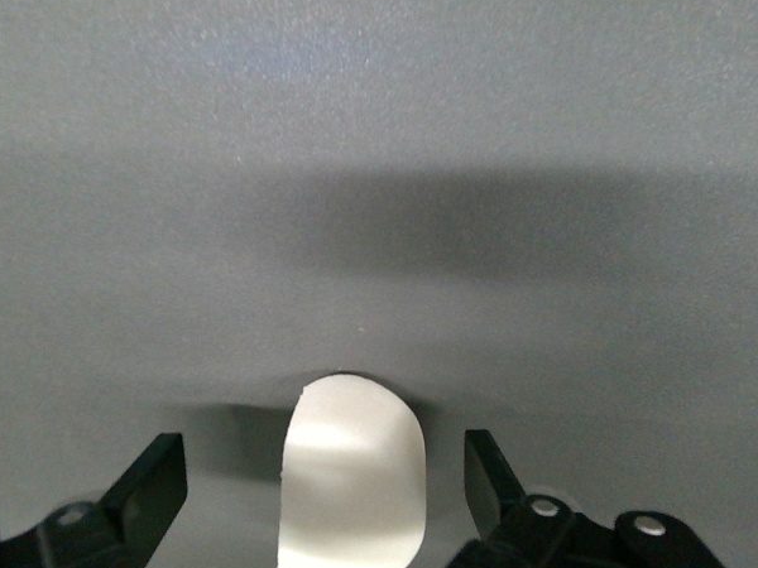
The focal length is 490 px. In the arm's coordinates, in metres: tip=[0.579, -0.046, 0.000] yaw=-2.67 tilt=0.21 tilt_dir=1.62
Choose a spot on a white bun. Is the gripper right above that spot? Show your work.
White bun: at (350, 476)
Spot straight below the gripper: (326, 464)
Error right in the picture ~ 0.011 m
Error up in the picture ~ 0.015 m, ignoring height (the point only appears below the landing spot because of the viewpoint)
Picture right, in the arm's axes = (cos(yaw), sin(yaw)) = (cos(-2.67), sin(-2.67)) = (-0.891, -0.454)
Picture up, in the arm's axes = (-sin(yaw), cos(yaw)) = (0.454, -0.891)
Move = error right * picture right + error up * picture up = 0.011 * (-0.891, -0.454) + 0.015 * (0.454, -0.891) = (-0.003, -0.018) m
New position = tip + move = (0.579, -0.046) + (-0.003, -0.018) = (0.576, -0.064) m
Length of the move = sqrt((-0.003)**2 + (-0.018)**2) = 0.018 m
Lined up (within 0.02 m)? 0.018 < 0.02, so yes
